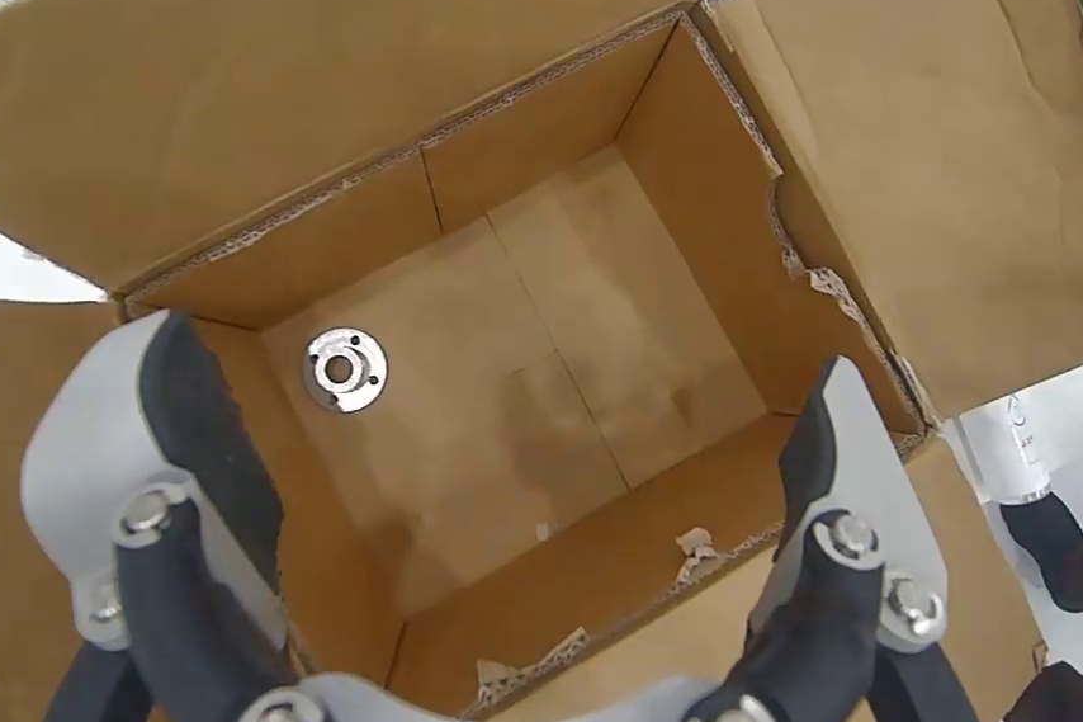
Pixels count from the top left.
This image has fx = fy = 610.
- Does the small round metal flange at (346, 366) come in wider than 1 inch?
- Yes.
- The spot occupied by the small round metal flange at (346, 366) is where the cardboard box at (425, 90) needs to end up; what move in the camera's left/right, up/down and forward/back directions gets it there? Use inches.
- 3.0 inches left, then 4.9 inches down, then 6.4 inches forward.
